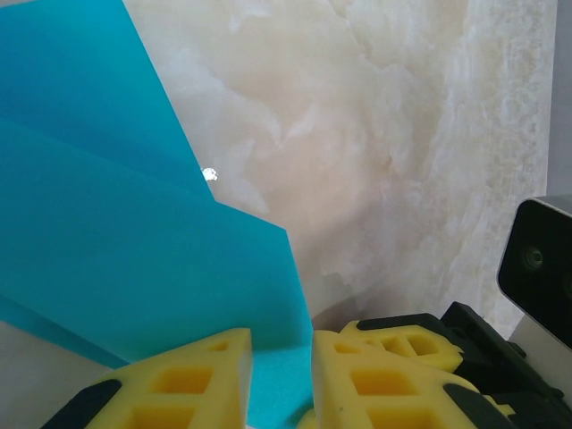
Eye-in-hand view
Does the gap between the lens and the table near [401, 134] exceed 90 mm? Answer yes or no. Answer: Yes
Which of the teal-blue paper near [134, 268] and the surface at [283, 105] is at the greater distance from the camera? Answer in a sentence. Answer: The surface at [283, 105] is the more distant one.
quick check: the surface at [206, 283] or the surface at [282, 83] closer to cam? Tell me briefly. Answer: The surface at [206, 283], by the look of it.
Camera-to-surface at [257, 213] range? Tell me briefly. Answer: 120 mm.
Work out how far the surface at [61, 134] is from the camera's viewpoint. Answer in a sentence. Answer: The camera is 75 mm from the surface at [61, 134].
which one closer to camera, the surface at [222, 74] or the surface at [546, 357]? Tell me briefly. Answer: Should be the surface at [222, 74].
Distance from the surface at [206, 283] to the table near [401, 134]? Tell me briefly. Answer: Around 138 mm.
